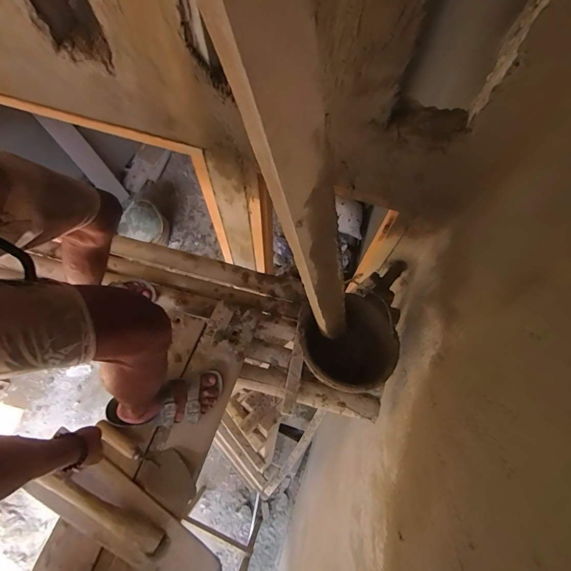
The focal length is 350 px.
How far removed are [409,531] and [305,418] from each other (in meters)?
2.078

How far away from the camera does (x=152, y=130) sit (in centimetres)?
98.6

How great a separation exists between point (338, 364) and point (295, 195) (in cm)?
72.4

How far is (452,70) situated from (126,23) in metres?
1.368

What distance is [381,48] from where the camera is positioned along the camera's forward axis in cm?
60.1

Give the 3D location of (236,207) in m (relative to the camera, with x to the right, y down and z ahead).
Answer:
(-0.173, -0.273, 1.227)

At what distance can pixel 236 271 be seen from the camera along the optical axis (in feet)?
3.638

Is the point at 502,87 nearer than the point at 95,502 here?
Yes

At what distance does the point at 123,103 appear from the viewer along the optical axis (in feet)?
3.040

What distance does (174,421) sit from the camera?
83.3cm

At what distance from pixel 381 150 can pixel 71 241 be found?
2.266ft

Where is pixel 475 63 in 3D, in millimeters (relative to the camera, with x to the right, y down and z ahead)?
(779, -911, 1438)

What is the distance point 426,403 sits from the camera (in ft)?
2.544

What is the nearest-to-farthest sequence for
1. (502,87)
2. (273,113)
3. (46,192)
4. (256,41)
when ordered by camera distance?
1. (256,41)
2. (273,113)
3. (46,192)
4. (502,87)

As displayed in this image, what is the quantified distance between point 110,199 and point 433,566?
0.874 metres

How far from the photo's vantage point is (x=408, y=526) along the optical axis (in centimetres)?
69.5

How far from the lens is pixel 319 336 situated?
1.019 metres

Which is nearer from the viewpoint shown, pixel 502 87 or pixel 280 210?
pixel 280 210

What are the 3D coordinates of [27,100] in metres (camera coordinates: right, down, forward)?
(-0.777, -0.558, 1.056)

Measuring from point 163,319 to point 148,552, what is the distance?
0.579 meters

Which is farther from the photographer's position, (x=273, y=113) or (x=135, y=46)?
(x=135, y=46)

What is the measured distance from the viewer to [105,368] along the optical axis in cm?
54.0

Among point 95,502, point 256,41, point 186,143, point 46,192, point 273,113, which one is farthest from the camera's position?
point 186,143
